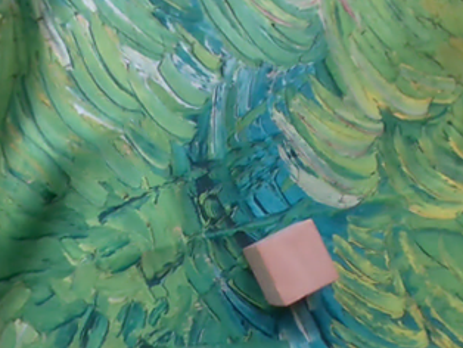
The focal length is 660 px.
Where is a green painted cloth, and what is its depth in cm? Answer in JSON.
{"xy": [27, 143], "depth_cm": 30.8}
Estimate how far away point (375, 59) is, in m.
0.340
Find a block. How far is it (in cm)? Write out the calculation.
Pixel: (288, 258)
Opposite edges: (259, 281), (325, 248)
Size in pixels = sqrt((325 - 259)**2 + (281 - 248)**2) = 74 px
Actual size ~ 3.4 cm
Distance = focal length * actual size / size in pixels = 660 * 3.4 / 74 = 30.3 cm
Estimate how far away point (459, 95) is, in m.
0.345
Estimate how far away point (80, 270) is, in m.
0.312
